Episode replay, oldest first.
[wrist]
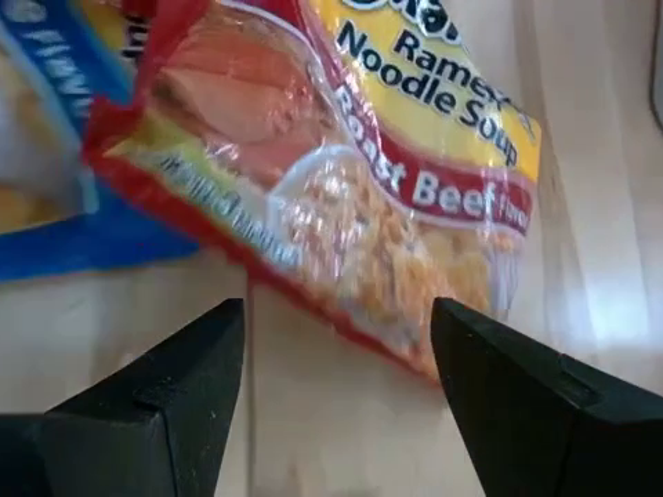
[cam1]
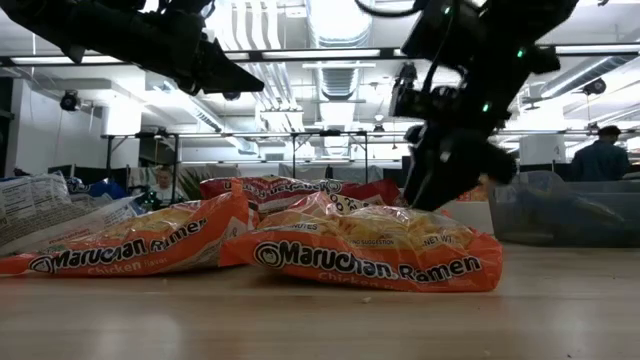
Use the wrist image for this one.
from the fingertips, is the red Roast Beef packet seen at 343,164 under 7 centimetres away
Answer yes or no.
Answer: Yes.
